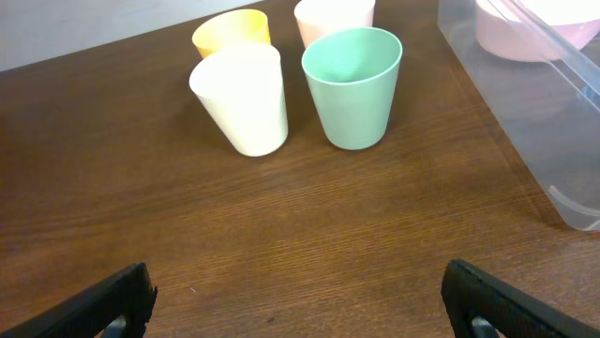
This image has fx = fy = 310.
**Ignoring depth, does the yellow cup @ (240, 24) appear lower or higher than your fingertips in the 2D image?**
In the 2D image, the yellow cup @ (240, 24) appears higher than the fingertips.

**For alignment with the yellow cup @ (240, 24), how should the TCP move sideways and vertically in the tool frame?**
6.6 centimetres to the left and 6.9 centimetres up.

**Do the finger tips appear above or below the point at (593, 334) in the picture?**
The finger tips appear above the point at (593, 334) in the picture.

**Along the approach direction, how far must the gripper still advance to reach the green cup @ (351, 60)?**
Close to 21.7 centimetres.

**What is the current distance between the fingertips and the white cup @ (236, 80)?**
Estimated at 22.7 centimetres.

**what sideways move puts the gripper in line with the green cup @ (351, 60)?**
From here, 4.5 centimetres to the right.

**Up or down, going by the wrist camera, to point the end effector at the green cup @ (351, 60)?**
Up, in the camera frame.

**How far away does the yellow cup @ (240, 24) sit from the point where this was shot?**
32.7 centimetres or so.

